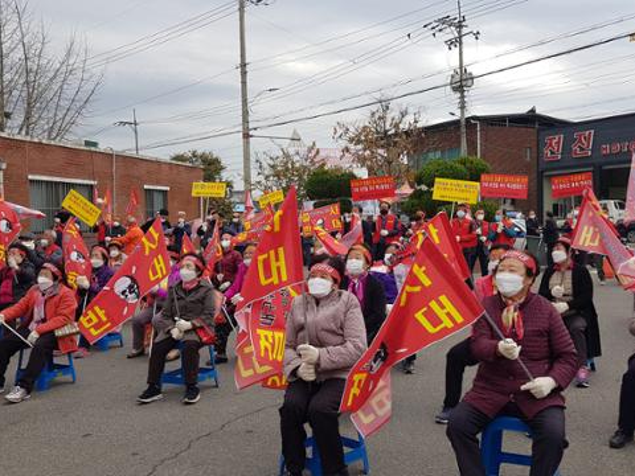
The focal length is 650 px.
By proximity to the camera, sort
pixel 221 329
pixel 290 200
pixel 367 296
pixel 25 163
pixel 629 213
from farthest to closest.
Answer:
1. pixel 25 163
2. pixel 629 213
3. pixel 221 329
4. pixel 367 296
5. pixel 290 200

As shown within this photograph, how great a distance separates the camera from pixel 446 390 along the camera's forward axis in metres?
5.89

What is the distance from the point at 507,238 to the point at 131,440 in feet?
39.0

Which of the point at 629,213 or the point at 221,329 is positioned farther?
the point at 629,213

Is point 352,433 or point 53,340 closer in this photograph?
point 352,433

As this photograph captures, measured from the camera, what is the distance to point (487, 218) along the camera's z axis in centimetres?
2156

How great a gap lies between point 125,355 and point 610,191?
34143 millimetres

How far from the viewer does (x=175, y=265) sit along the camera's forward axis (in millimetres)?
9038

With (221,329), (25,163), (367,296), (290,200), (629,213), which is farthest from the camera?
(25,163)

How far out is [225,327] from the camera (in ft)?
28.4

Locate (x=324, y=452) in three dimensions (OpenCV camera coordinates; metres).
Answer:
(0.05, 1.43, 4.35)

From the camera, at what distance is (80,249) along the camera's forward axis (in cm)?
974

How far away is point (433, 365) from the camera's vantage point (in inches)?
310

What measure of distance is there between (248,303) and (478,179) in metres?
22.8

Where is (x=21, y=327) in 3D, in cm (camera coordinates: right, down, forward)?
(-324, 98, 741)

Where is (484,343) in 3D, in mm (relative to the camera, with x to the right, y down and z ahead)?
(1046, 657, 4028)

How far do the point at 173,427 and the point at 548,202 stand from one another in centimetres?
3779

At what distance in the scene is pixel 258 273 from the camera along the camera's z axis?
5003mm

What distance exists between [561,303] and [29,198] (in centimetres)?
1969

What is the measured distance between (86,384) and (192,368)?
1.67 metres

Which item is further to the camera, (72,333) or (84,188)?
(84,188)

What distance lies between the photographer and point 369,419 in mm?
4132

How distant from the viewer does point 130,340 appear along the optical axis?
10.4 metres
